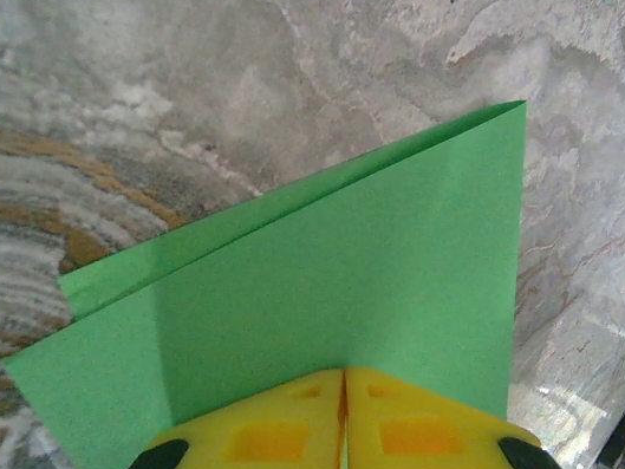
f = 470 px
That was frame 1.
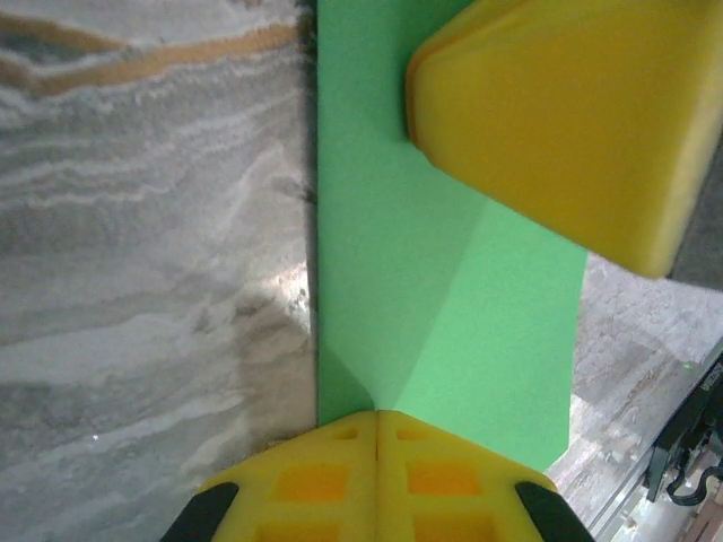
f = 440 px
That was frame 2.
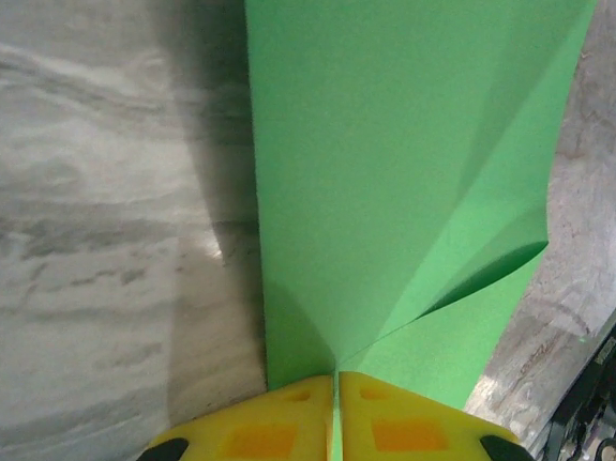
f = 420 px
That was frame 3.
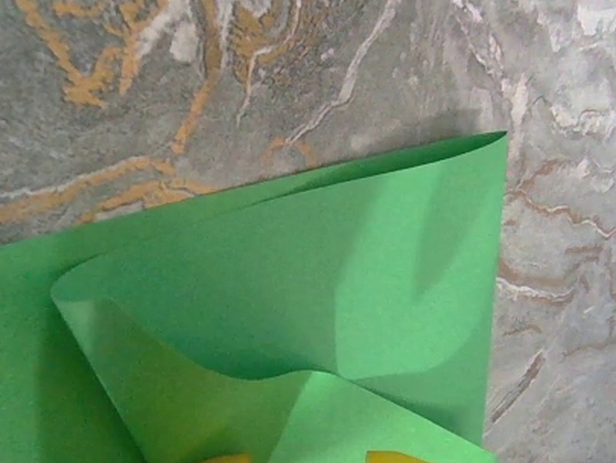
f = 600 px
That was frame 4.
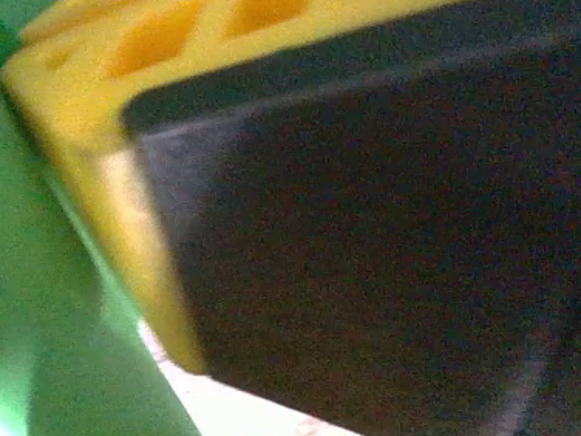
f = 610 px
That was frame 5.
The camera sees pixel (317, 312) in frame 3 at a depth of 3.1 inches.
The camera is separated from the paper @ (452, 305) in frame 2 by 3.9 inches.
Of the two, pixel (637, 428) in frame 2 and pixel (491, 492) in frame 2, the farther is pixel (637, 428) in frame 2.
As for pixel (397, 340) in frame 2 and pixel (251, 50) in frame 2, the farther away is pixel (397, 340) in frame 2.
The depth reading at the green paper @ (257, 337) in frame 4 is 3.3 inches.
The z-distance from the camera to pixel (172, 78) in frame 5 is 1.7 inches.
